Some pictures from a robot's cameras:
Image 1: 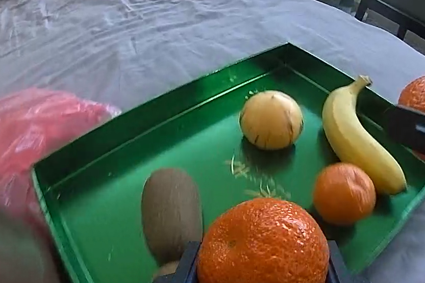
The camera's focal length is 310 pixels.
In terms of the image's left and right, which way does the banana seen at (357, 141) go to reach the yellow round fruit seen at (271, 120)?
Left.

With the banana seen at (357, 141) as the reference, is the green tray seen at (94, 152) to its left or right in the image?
Left.

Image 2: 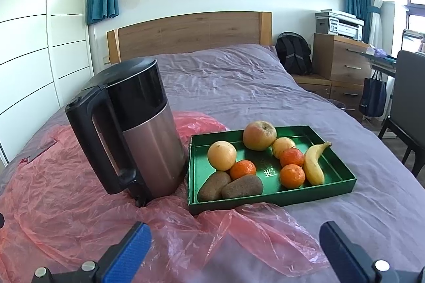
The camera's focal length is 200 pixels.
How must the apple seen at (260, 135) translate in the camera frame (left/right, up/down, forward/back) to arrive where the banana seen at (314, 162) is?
9.6 cm right / 5.7 cm down / 5.6 cm back.

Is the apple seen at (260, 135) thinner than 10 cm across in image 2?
Yes.

